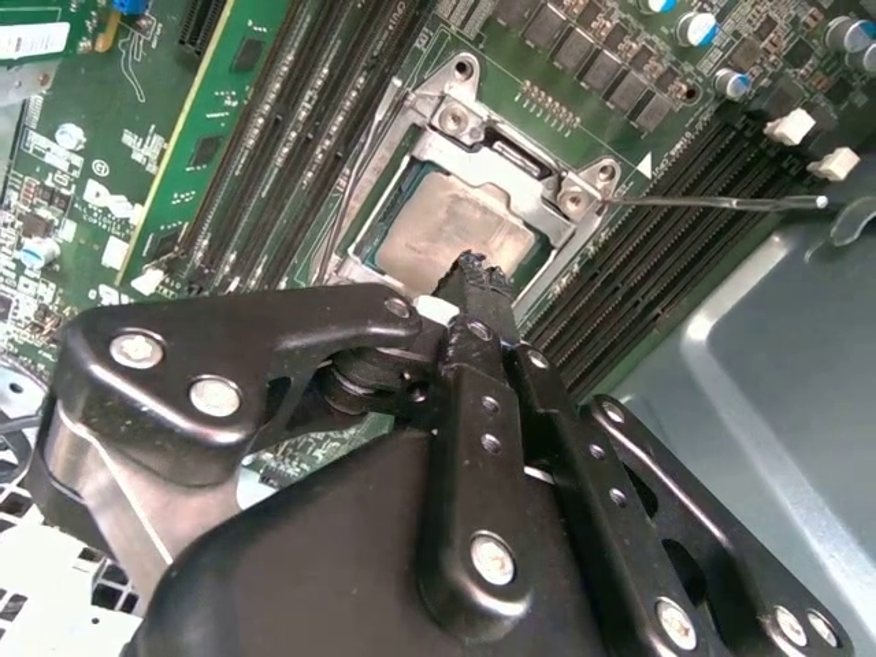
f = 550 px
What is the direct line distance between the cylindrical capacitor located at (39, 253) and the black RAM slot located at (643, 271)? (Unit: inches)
8.2

